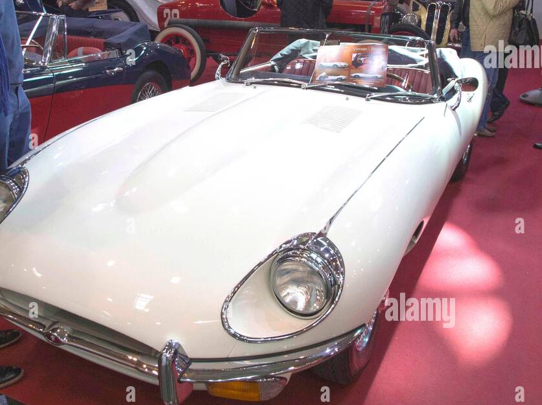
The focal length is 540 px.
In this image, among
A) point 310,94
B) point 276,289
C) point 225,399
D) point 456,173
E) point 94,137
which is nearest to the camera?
point 276,289

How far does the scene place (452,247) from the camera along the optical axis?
3.23 m

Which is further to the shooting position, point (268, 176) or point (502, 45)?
point (502, 45)

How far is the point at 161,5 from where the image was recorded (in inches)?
291

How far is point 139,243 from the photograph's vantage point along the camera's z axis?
1.77 metres

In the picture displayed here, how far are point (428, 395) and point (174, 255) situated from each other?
3.75 ft

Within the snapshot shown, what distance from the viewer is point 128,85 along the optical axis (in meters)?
4.21

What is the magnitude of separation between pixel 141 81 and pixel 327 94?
6.82 ft

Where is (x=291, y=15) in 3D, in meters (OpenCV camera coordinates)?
(0.21, -1.99, 5.67)

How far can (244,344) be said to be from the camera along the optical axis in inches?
63.6

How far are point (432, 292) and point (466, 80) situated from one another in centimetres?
118

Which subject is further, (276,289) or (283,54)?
(283,54)

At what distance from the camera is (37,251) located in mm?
1795

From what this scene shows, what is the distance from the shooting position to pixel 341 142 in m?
2.35

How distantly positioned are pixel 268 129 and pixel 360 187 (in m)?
0.64

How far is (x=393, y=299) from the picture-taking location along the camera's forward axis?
2.68 metres

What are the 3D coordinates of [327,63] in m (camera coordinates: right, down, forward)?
(0.32, -0.80, 3.09)

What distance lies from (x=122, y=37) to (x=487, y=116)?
11.7 ft

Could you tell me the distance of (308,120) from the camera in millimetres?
2582

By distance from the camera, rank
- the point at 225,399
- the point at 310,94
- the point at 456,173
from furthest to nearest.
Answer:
the point at 456,173
the point at 310,94
the point at 225,399

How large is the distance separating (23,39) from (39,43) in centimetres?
14

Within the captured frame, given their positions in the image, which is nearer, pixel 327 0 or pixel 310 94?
pixel 310 94

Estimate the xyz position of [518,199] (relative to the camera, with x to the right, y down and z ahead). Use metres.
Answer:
(1.69, -0.03, 3.87)
